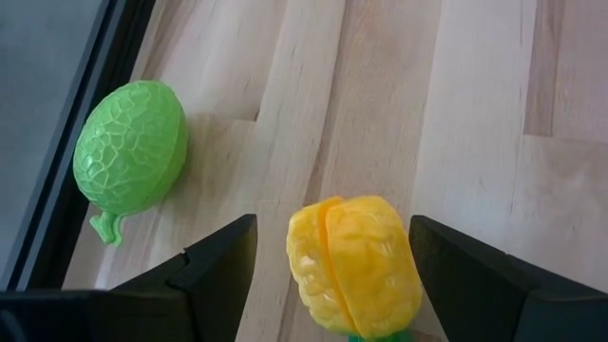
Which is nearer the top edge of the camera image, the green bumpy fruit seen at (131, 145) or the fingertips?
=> The green bumpy fruit seen at (131, 145)
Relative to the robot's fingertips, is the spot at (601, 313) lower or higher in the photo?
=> Lower
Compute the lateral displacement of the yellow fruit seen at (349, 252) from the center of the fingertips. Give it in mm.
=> Right 5 millimeters
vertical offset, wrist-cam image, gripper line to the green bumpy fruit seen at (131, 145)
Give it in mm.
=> Up 20 millimeters
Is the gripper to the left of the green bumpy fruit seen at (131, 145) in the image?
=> No
